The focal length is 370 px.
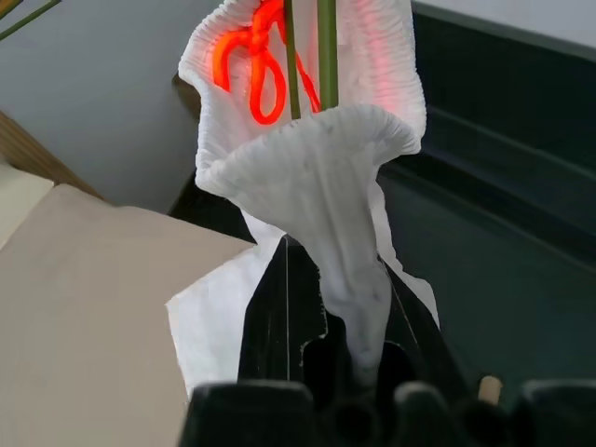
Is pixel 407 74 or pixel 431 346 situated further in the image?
pixel 407 74

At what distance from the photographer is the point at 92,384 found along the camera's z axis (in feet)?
1.04

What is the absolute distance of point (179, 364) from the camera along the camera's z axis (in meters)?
0.31

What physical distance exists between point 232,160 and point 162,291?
1.039 feet

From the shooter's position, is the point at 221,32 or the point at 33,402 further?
the point at 33,402

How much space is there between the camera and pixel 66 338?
0.35m

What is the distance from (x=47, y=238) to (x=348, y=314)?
0.46 metres

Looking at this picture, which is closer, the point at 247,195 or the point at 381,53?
the point at 247,195

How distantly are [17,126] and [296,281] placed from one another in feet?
2.05

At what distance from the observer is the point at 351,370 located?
6.2 centimetres

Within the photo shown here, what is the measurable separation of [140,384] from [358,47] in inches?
12.23

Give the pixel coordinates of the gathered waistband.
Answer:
[308,140]

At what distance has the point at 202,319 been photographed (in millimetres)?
322

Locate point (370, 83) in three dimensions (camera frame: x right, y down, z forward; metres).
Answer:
(0.022, -0.041, 0.111)

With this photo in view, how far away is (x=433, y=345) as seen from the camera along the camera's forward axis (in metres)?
0.06

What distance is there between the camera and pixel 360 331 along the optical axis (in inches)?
2.51

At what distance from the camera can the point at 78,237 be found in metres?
0.41

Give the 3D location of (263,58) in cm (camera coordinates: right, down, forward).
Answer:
(-1.0, -5.2, 11.7)

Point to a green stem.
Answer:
(325, 52)
